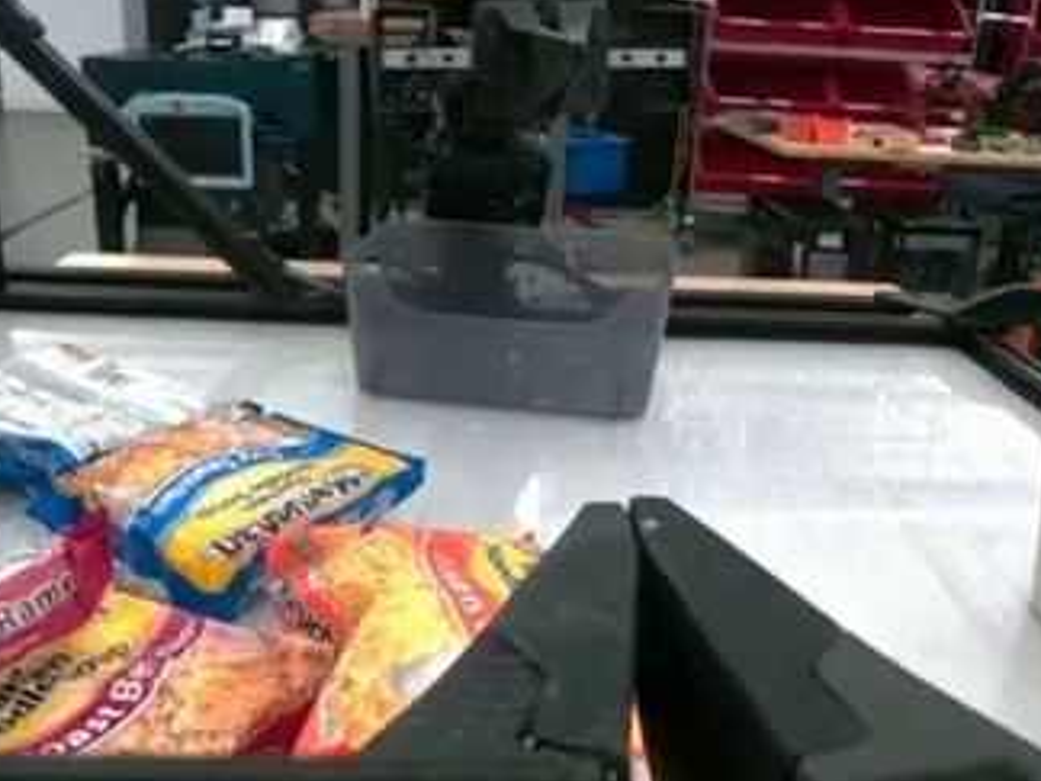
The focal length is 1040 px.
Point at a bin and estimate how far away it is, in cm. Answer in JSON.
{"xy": [489, 326], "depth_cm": 59.8}
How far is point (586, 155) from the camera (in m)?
3.886
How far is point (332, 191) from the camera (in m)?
2.804
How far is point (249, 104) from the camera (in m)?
2.587
